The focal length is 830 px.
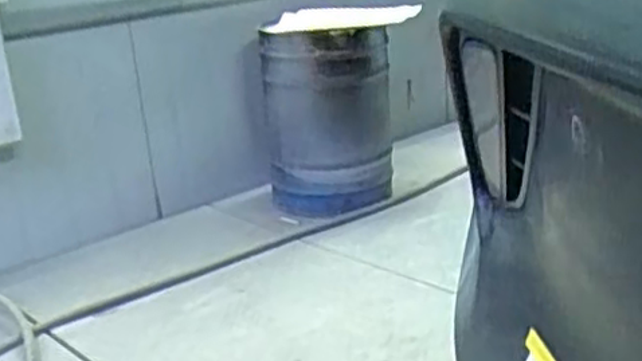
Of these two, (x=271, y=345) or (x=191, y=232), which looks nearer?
(x=271, y=345)

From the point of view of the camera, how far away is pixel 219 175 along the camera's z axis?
1.675 metres

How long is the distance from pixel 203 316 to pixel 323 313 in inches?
7.59

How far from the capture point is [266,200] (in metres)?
1.648

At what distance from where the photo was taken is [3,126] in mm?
1427

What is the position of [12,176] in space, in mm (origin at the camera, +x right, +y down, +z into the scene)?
(-568, -7, 1554)

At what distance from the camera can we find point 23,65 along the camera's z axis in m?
1.571

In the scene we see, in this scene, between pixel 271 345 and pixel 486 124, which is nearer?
pixel 486 124

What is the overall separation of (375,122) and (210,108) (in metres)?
0.325

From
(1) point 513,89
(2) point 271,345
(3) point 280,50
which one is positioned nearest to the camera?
(1) point 513,89

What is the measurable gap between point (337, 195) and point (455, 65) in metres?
1.152

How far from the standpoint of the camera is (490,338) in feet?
1.597

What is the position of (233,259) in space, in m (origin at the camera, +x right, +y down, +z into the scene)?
(-0.160, 0.144, 1.514)

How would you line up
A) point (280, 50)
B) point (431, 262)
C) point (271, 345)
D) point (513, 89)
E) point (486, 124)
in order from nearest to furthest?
point (513, 89) → point (486, 124) → point (271, 345) → point (431, 262) → point (280, 50)

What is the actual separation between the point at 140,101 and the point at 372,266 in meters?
0.582

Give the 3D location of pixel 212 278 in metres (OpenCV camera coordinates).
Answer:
(-0.186, 0.169, 1.437)

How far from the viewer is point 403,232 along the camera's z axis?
1550 millimetres

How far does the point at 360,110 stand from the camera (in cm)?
159.5

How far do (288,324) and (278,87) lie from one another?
53.0 centimetres

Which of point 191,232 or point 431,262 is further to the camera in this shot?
point 191,232

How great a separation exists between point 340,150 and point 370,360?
553mm

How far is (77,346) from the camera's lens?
4.033 ft

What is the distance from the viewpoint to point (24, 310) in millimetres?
1328
